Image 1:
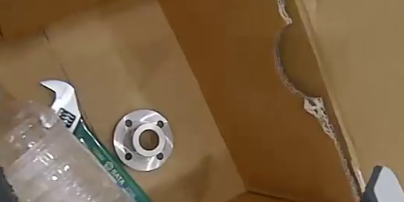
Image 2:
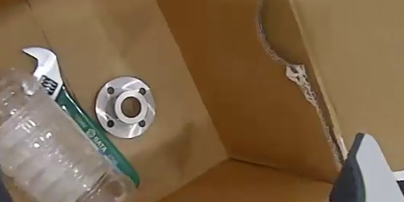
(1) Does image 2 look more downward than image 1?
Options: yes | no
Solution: yes
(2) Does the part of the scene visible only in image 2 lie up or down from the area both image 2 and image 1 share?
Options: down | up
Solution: down
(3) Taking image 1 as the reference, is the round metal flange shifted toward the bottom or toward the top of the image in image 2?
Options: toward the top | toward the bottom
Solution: toward the top
